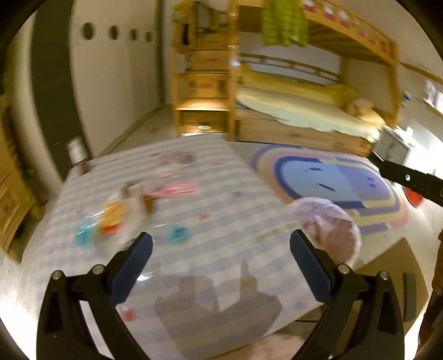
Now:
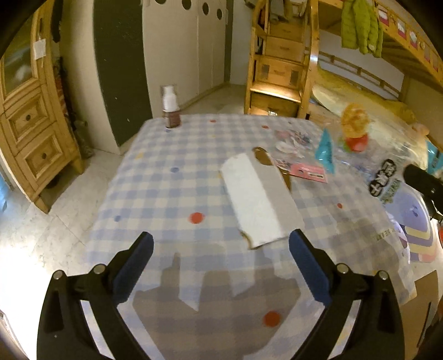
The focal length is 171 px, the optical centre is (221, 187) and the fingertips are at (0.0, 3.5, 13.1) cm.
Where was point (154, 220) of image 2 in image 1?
[68, 249]
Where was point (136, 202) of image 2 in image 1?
[58, 239]
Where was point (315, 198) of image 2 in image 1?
[175, 215]
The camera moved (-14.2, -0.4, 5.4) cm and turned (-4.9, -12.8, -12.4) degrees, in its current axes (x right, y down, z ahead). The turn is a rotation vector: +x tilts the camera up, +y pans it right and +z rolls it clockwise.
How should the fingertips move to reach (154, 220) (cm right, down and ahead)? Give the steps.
Same point in image 1: (68, 249)
Lens distortion: too large to triangulate
Depth by eye: about 17.7 cm
Right of the camera: about -7.4 cm
Down from the camera: about 3.7 cm
From the fingertips = (right, down, depth) - fingertips = (-7.4, 3.7, 17.7) - (0.0, 3.5, 13.1) = (-7.4, 0.2, 4.6) cm
Between the fingers? no
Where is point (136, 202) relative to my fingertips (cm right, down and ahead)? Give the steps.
Same point in image 1: (58, 239)
Lens distortion: too large to triangulate
Depth by eye: about 19.3 cm
Right of the camera: about -10.5 cm
Down from the camera: about 1.9 cm
From the fingertips = (right, down, depth) - fingertips = (-10.5, 1.9, 19.3) - (0.0, 3.5, 13.1) = (-10.5, -1.6, 6.2) cm
Between the fingers? no
